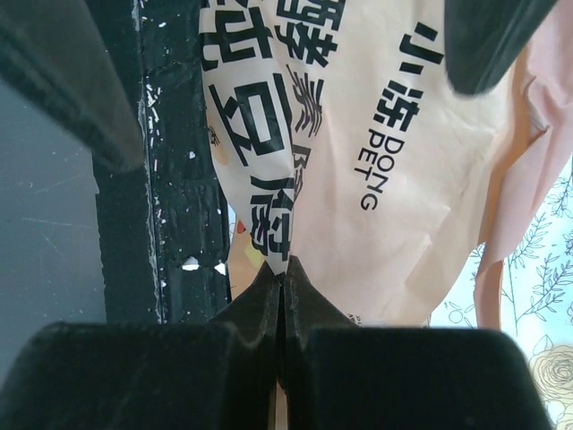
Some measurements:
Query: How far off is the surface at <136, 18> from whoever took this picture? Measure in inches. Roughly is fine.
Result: Along the camera's viewing axis, the surface at <136, 18> is 12 inches out.
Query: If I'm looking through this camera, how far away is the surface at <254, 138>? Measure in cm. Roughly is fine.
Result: Relative to the camera, the surface at <254, 138> sits at a depth of 11 centimetres.
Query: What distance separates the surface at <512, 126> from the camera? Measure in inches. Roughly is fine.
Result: The estimated depth of the surface at <512, 126> from the camera is 4 inches.
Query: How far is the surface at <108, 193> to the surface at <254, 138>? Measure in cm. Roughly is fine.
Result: Straight-line distance, the surface at <108, 193> to the surface at <254, 138>: 25 centimetres.
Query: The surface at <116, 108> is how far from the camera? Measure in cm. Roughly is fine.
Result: The surface at <116, 108> appears at a camera distance of 8 centimetres.
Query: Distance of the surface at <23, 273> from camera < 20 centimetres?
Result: No.
